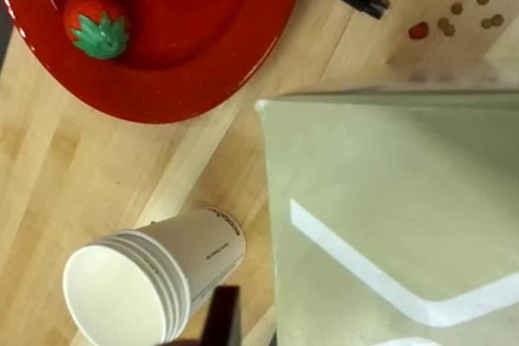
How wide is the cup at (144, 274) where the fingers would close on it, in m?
~0.067 m
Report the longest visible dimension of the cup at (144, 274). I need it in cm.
~13.0 cm
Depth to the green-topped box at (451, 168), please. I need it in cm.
~16.9 cm
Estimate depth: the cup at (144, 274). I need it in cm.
~31.4 cm
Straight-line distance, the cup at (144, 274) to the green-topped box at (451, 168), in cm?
~20.1 cm
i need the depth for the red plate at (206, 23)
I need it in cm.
~36.1 cm
